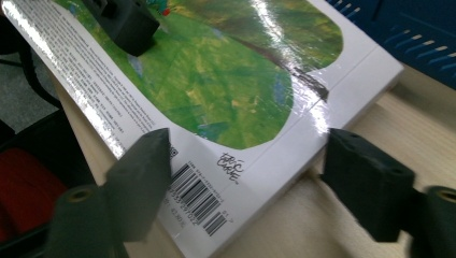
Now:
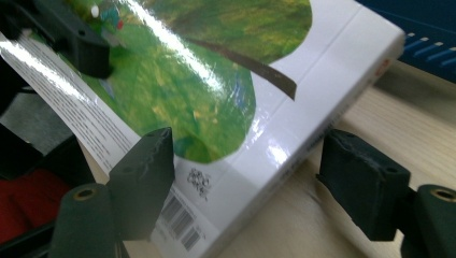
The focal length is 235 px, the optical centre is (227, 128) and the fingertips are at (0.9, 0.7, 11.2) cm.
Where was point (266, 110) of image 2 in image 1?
[301, 108]
